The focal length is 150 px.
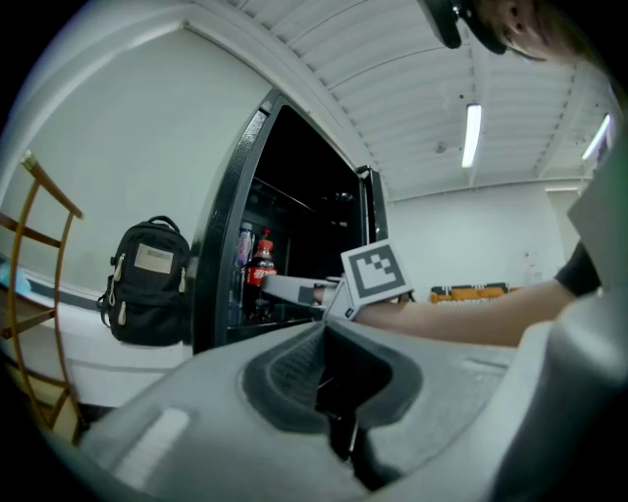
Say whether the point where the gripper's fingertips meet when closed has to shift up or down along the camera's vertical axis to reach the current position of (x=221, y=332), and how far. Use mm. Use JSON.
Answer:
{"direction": "down", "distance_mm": 33}

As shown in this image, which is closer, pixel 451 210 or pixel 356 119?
pixel 356 119

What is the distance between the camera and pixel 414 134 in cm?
172.8

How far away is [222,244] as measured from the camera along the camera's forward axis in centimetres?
13.7

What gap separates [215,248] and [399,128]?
274.4 centimetres

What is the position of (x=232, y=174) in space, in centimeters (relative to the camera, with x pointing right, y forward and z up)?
(-10.4, 15.2, 9.0)

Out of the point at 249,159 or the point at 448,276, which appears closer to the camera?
the point at 249,159

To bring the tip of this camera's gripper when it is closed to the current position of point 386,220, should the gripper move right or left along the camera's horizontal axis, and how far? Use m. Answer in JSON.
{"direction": "right", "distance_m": 0.192}

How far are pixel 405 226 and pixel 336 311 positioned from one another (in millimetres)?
3545

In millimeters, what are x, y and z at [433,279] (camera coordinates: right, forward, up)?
(2300, 2513, -640)

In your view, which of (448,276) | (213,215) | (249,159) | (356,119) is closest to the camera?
(213,215)

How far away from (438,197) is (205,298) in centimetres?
399.0

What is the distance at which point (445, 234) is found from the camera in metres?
2.51

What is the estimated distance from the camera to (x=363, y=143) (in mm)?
2087

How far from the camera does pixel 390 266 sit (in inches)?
5.50

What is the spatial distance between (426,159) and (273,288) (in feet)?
10.83

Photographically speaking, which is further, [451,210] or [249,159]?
[451,210]

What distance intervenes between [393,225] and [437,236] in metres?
1.00

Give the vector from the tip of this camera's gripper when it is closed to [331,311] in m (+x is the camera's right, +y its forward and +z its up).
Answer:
(0.005, 0.044, -0.016)

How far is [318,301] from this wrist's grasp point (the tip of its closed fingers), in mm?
60

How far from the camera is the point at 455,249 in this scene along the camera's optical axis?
2343 millimetres

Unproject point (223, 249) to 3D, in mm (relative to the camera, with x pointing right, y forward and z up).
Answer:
(-98, 136, -1)

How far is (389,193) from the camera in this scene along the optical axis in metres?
3.30

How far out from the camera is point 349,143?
1938 mm

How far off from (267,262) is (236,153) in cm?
20.2

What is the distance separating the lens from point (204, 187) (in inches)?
26.37

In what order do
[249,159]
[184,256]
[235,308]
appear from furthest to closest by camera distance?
1. [184,256]
2. [235,308]
3. [249,159]
